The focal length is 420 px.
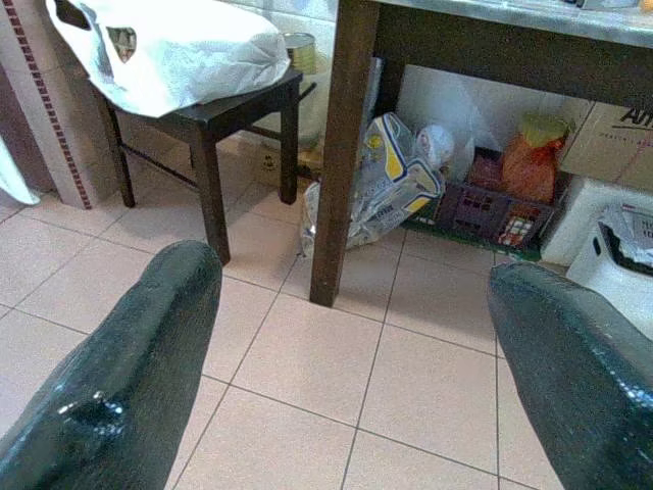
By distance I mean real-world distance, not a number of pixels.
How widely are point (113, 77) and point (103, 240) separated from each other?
1.507ft

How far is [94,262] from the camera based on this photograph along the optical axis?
105.8 centimetres

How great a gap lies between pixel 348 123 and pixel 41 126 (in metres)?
0.832

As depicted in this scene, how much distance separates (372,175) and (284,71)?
33.9 cm

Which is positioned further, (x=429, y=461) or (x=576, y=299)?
(x=429, y=461)

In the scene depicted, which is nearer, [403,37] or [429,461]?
[403,37]

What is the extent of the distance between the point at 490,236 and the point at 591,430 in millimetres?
1261

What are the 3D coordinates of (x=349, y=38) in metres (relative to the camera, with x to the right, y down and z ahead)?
(0.031, -0.309, 0.631)

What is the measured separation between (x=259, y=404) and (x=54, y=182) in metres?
0.865

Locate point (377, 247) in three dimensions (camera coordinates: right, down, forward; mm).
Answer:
(139, 17, 1208)

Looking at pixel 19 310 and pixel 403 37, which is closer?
pixel 403 37

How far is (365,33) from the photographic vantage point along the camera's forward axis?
620mm

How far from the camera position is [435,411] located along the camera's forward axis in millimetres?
864

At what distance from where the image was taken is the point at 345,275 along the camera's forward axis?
111.6cm

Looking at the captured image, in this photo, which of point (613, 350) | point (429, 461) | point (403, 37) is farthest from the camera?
point (429, 461)

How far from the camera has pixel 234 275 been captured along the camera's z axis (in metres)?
1.077

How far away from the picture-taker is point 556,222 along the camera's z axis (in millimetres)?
1177

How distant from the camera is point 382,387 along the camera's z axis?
892 mm

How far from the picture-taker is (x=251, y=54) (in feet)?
2.985

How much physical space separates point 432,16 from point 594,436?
637mm

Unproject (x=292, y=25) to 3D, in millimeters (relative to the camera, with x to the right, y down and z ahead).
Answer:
(-111, -656, 1260)

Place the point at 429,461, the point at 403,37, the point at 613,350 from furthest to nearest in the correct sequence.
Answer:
1. the point at 429,461
2. the point at 403,37
3. the point at 613,350

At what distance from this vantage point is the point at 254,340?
945 mm
